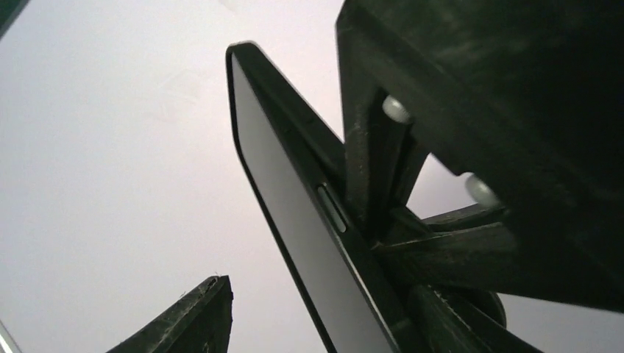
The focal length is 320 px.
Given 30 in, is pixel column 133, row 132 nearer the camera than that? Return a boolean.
true
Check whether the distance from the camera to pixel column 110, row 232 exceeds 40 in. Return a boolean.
false
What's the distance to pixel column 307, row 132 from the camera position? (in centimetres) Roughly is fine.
~11 cm
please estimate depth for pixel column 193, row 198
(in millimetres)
~419 mm
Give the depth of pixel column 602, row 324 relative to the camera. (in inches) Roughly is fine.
~13 in
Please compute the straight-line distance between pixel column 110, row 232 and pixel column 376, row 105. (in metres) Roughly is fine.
~0.50 m
